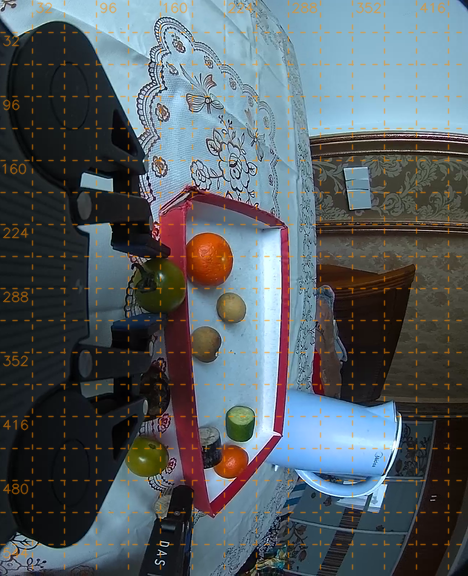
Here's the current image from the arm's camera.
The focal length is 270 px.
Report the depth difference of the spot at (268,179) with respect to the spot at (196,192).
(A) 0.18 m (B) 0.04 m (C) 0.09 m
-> (A) 0.18 m
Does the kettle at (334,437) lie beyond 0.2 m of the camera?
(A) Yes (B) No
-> (A) Yes
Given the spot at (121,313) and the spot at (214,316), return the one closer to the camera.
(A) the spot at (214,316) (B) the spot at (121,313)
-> (B) the spot at (121,313)
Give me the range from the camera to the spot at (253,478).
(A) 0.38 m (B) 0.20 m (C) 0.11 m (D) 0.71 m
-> (A) 0.38 m
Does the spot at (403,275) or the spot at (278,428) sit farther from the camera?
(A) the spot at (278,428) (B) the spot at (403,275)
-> (B) the spot at (403,275)
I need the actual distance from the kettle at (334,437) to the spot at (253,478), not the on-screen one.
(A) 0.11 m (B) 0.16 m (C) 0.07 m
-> (B) 0.16 m
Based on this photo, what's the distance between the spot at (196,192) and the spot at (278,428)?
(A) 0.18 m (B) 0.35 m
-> (B) 0.35 m
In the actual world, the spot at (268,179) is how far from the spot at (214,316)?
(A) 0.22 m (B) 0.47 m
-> (A) 0.22 m
